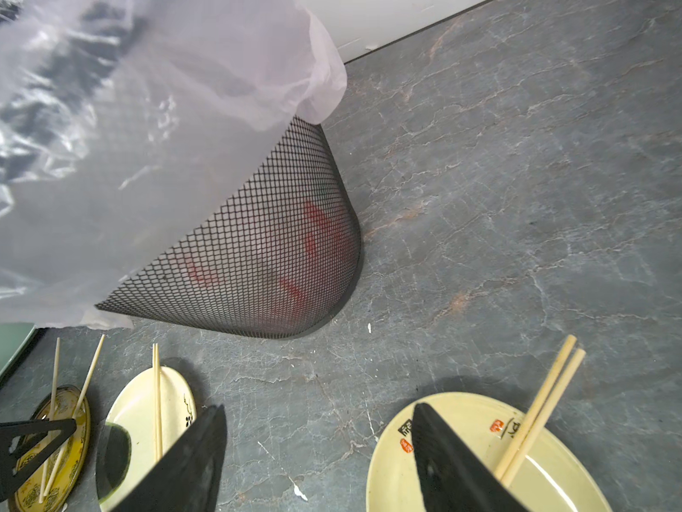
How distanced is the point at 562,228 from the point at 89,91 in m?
0.323

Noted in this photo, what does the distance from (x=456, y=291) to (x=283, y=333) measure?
167 millimetres

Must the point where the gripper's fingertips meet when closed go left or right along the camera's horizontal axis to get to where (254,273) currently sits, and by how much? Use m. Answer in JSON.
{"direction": "left", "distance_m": 0.044}

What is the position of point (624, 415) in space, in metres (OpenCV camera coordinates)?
(0.191, 0.101, 0.212)

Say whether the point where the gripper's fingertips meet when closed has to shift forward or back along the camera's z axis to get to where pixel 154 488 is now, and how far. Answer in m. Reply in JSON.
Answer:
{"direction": "back", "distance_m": 0.037}

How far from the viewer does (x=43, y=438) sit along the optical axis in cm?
34.0

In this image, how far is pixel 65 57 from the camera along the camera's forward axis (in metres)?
0.060

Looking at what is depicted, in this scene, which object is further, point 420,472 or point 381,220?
point 381,220

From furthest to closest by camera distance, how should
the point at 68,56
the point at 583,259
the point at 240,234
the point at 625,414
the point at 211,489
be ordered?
the point at 583,259, the point at 625,414, the point at 240,234, the point at 211,489, the point at 68,56

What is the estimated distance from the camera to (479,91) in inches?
13.63

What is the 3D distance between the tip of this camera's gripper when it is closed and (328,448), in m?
0.201

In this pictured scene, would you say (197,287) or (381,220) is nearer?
(197,287)

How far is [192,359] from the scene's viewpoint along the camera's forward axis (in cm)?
34.5

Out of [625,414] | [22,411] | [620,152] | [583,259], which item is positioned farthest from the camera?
[22,411]

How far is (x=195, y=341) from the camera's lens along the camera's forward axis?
353 mm

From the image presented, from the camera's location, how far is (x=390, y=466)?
233 mm

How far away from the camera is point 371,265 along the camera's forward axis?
1.025 ft

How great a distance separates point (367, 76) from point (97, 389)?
574 mm

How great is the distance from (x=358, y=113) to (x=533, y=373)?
0.340 m

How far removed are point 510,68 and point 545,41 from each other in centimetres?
4.4

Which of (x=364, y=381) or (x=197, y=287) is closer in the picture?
(x=197, y=287)

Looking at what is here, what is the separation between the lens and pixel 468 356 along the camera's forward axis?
253 millimetres

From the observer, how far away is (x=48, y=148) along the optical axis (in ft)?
0.204

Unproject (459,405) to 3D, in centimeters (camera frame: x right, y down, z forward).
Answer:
(8.9, 10.7, 22.9)

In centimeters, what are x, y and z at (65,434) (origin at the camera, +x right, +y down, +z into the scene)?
(-34.2, 20.6, 32.4)

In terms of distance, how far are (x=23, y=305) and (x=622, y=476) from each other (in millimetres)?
326

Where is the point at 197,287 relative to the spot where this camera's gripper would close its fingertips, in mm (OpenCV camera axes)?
(-69, -35, 50)
